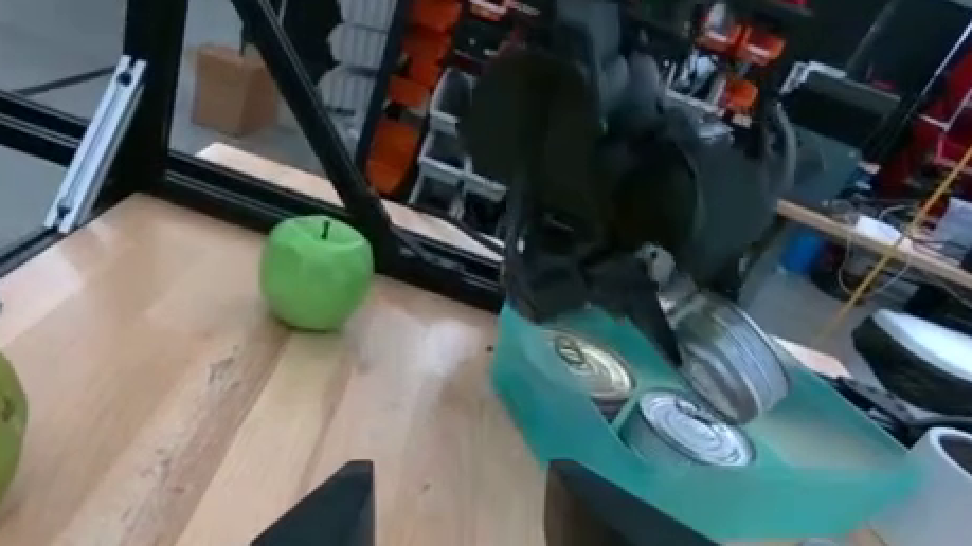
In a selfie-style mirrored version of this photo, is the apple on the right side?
Yes

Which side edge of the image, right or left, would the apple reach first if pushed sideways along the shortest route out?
Left

